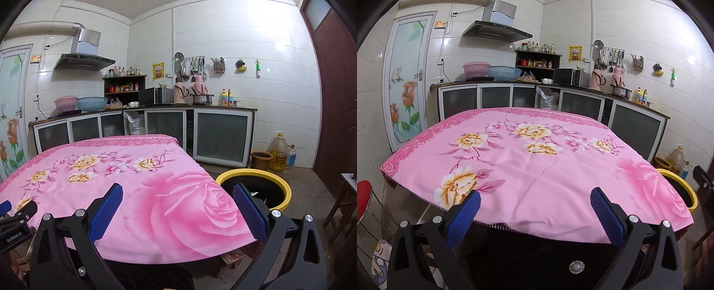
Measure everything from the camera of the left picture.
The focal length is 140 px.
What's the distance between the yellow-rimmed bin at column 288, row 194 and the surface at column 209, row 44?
215.1 cm
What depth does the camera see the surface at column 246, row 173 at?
49.8 cm
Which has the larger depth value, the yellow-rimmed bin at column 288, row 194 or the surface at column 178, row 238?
The yellow-rimmed bin at column 288, row 194
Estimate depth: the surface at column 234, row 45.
148.0 cm
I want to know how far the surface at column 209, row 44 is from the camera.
164.1 cm
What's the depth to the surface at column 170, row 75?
205.9 cm
